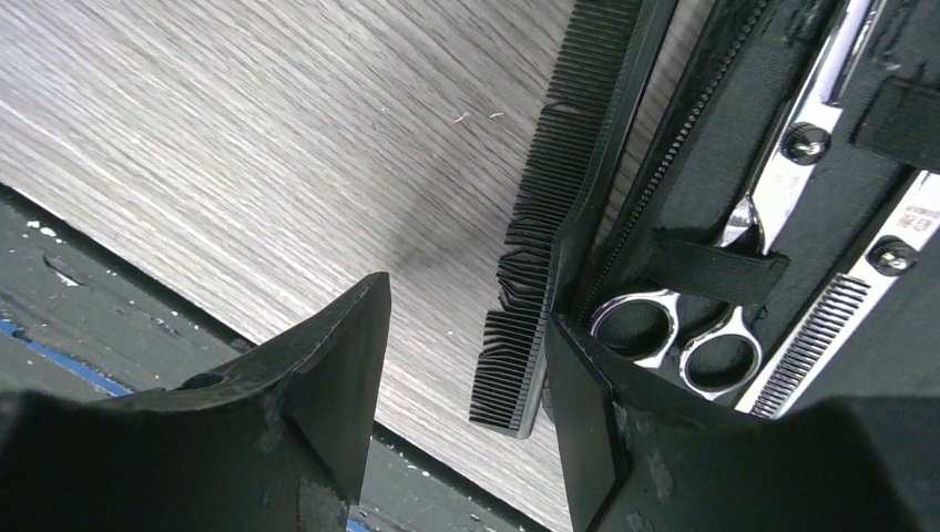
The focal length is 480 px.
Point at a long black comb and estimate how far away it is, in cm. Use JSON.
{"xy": [617, 28], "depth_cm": 11.4}
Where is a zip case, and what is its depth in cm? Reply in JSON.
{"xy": [758, 285], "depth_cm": 12.9}
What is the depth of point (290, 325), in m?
0.17
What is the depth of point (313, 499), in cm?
8.3
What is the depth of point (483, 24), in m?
0.12
